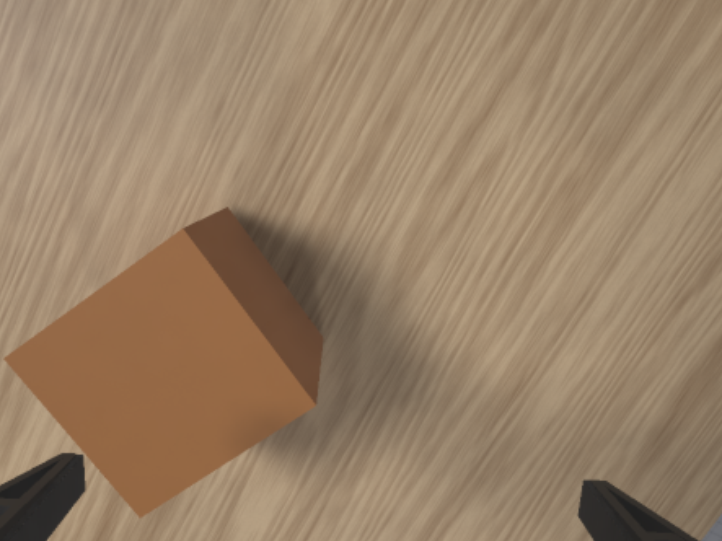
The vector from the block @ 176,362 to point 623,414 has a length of 136 mm.
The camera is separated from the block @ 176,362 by 121 mm.
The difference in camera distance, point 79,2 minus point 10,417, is -24 mm.
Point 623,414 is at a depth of 178 mm.
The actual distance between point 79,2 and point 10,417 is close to 126 mm.
